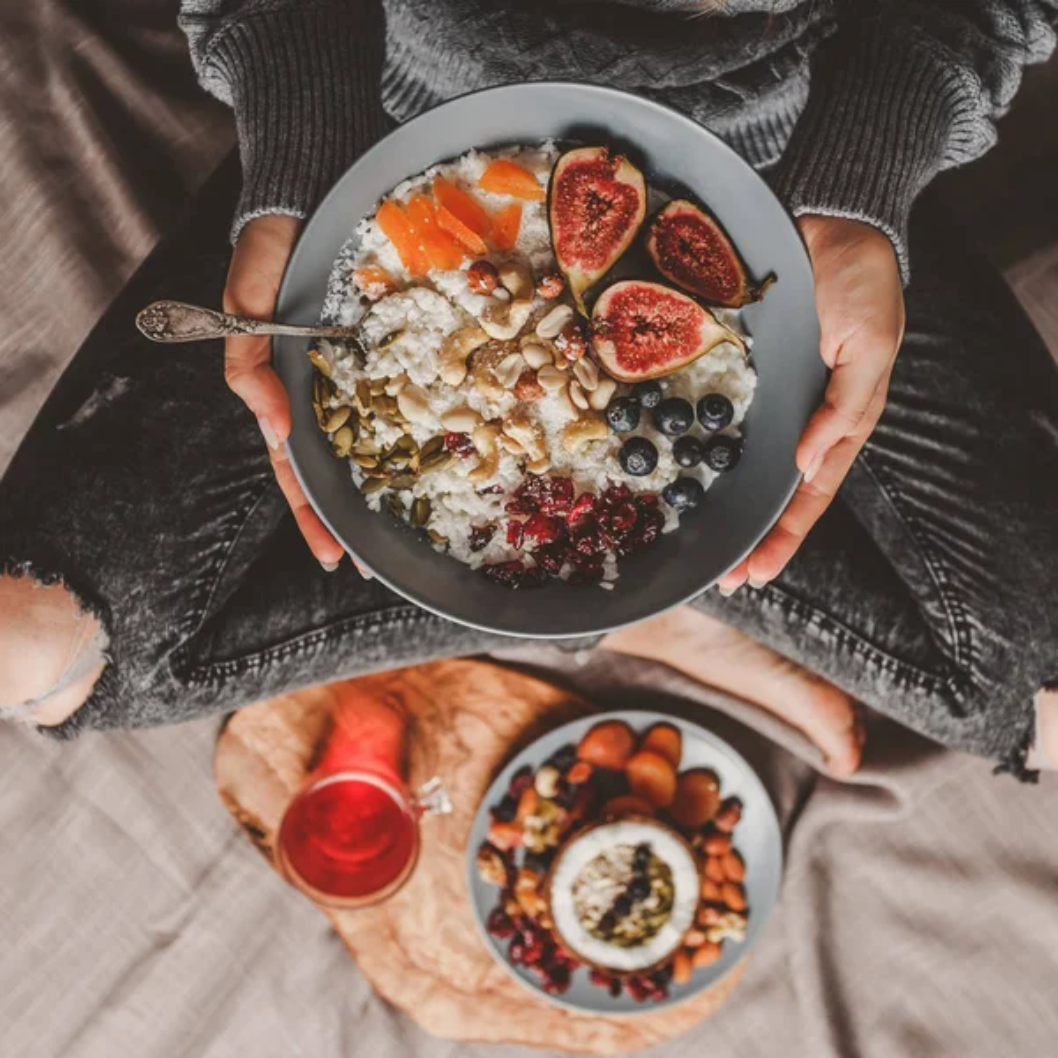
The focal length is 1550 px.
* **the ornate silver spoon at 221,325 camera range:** 653mm
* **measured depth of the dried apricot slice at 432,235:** 665mm
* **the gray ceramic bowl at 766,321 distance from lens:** 675mm
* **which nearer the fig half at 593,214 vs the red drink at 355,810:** the fig half
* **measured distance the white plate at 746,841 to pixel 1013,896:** 155mm
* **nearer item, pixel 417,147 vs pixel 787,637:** pixel 417,147
